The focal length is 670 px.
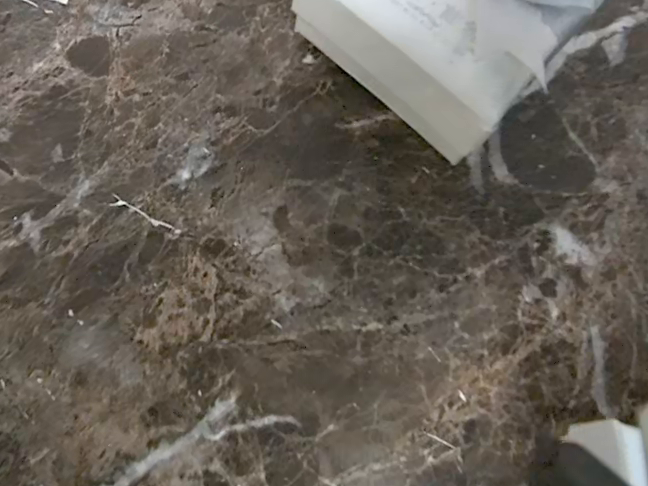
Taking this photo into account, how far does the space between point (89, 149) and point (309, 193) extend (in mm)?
75

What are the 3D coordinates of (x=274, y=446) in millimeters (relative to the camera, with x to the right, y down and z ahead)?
(-16, 52, 205)

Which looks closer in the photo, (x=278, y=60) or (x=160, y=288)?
(x=160, y=288)

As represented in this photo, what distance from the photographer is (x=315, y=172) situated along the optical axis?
0.229 metres

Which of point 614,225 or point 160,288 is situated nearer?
point 160,288

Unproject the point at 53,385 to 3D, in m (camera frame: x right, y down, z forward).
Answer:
(-0.080, 0.039, 0.199)

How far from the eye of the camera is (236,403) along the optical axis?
0.206m

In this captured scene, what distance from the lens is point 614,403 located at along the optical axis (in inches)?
8.79

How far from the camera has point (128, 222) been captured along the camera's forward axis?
8.44 inches

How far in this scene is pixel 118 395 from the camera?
0.201 metres

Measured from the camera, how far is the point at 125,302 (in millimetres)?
208

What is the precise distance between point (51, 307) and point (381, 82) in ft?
0.408

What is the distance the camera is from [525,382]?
221mm

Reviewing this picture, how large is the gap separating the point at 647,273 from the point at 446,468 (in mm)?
86

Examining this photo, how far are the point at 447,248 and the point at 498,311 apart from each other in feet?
0.072

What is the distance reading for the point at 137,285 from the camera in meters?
0.210

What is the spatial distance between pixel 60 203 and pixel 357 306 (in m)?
0.099

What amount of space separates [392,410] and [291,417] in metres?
0.029

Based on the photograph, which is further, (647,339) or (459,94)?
(647,339)

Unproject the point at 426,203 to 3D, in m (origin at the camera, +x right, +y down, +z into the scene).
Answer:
(0.032, -0.014, 0.232)

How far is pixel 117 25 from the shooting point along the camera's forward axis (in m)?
0.232
